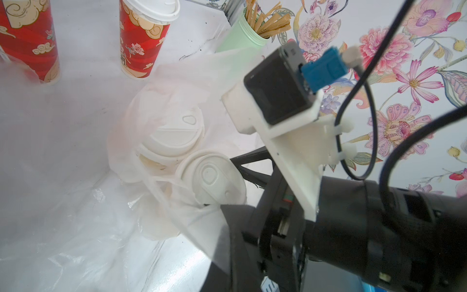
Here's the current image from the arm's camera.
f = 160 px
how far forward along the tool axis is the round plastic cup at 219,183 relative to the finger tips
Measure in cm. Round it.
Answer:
roughly 7 cm
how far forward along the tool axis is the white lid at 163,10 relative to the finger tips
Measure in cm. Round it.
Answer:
roughly 24 cm
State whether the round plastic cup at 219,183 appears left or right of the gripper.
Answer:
left
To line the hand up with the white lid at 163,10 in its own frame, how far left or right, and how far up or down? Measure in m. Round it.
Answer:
left 0.10 m and up 0.14 m
